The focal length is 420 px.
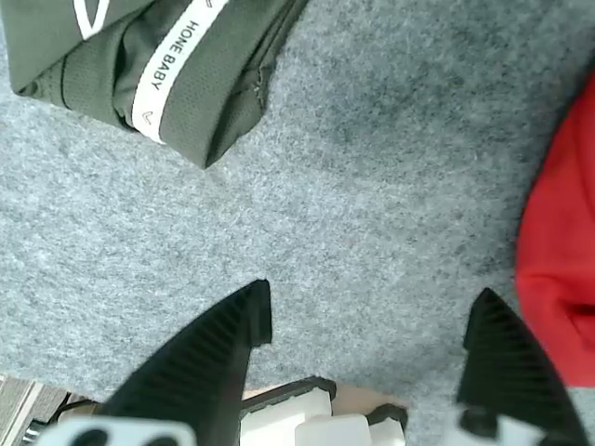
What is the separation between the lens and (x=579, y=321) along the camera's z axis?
17.3cm

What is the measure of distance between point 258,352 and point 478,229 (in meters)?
0.130

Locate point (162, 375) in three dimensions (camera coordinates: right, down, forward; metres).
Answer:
(-0.029, 0.032, 0.091)

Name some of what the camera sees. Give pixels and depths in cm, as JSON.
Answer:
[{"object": "dark green shirt", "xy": [177, 65], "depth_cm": 13.7}, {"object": "red shirt", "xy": [562, 251], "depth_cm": 17.4}]

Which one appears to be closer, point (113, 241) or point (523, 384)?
point (523, 384)

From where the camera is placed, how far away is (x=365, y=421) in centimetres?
24.7

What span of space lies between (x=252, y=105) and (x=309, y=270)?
0.280 ft

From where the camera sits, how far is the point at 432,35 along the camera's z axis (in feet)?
0.514

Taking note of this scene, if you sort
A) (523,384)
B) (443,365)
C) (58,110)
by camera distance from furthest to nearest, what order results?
(443,365), (58,110), (523,384)

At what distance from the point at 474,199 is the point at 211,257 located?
12.5 centimetres

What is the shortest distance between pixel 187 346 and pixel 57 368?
0.177m

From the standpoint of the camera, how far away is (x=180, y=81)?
13.8 cm

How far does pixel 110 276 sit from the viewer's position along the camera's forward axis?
0.667ft

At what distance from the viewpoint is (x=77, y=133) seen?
169 millimetres

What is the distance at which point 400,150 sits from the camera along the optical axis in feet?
0.584

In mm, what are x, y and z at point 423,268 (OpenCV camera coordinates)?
(63, 21, 208)

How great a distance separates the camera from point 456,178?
0.608ft

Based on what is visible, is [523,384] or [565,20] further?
[565,20]
